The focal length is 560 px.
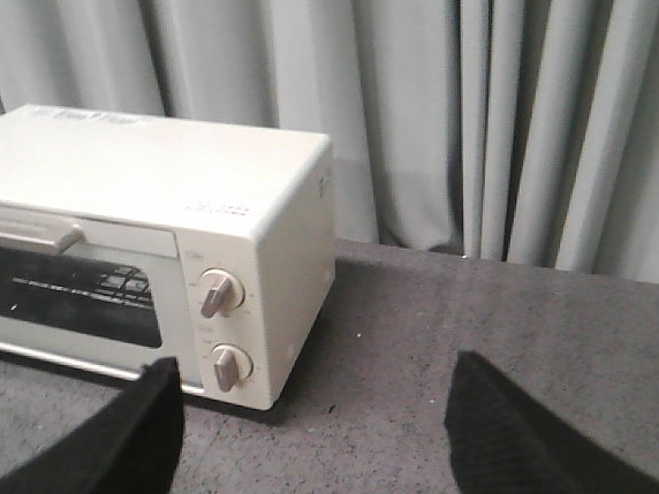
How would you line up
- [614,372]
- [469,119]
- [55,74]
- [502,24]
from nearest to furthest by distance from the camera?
[614,372] → [502,24] → [469,119] → [55,74]

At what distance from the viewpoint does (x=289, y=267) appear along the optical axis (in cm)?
48.0

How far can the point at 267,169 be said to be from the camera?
49.3 cm

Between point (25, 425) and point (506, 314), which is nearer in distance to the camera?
point (25, 425)

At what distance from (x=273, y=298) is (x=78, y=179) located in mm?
196

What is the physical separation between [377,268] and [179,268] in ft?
1.073

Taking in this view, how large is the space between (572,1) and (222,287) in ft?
1.511

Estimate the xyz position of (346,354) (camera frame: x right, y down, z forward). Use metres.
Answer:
(0.017, 0.111, 0.584)

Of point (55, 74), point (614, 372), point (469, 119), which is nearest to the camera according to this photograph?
point (614, 372)

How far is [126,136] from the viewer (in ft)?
1.850

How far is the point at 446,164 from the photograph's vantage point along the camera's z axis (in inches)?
27.84

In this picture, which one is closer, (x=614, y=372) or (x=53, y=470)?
(x=53, y=470)

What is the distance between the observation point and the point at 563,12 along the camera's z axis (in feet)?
1.921

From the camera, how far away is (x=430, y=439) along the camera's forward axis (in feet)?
1.615

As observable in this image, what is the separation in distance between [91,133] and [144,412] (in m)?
0.549

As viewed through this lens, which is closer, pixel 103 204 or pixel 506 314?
pixel 103 204

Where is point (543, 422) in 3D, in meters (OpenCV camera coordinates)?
(0.032, 0.026, 0.085)

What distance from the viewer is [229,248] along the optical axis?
0.407 metres

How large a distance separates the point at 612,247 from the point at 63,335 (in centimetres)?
63.5

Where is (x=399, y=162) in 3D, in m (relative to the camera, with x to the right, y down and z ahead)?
(0.091, -0.109, 0.733)

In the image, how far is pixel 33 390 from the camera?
54.2cm

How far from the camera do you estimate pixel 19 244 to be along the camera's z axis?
42.5cm

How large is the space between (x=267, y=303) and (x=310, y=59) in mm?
341
